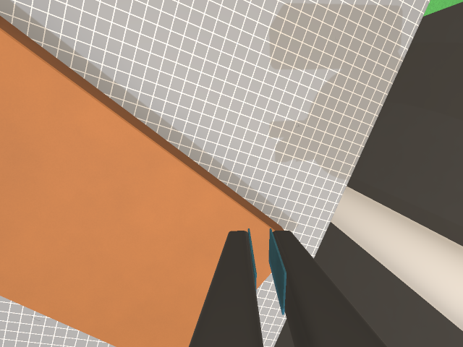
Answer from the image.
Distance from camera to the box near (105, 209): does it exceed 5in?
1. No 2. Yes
2
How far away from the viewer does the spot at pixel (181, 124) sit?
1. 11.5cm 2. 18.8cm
2
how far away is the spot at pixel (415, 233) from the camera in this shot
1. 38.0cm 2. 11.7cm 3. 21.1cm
1
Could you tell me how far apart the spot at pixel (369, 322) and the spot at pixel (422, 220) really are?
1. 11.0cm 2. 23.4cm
2
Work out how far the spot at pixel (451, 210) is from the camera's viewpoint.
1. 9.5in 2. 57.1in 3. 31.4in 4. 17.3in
4
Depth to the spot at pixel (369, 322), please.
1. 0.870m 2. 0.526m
2
